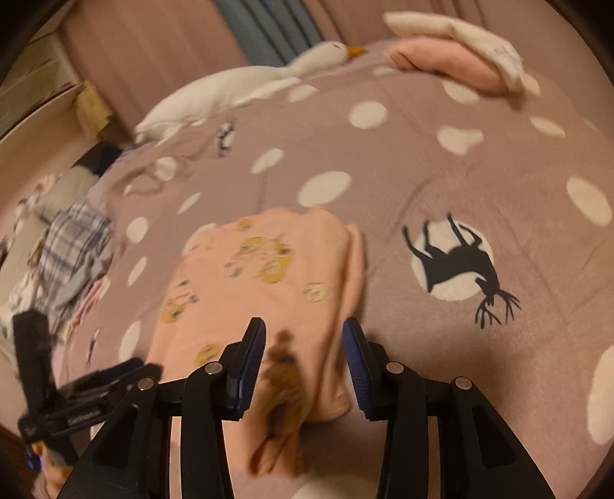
Input: The garment located at (276, 276) is less than 39cm from camera, true? (yes/no)
Output: yes
Input: Pixel (174, 309) is less than 8cm from camera, true? (yes/no)
Output: no
Input: The white goose plush located at (238, 85) is less than 80cm from camera, true? (yes/no)
Output: yes
Input: Pixel (346, 386) is less than 26cm from camera, true? (yes/no)
Output: yes
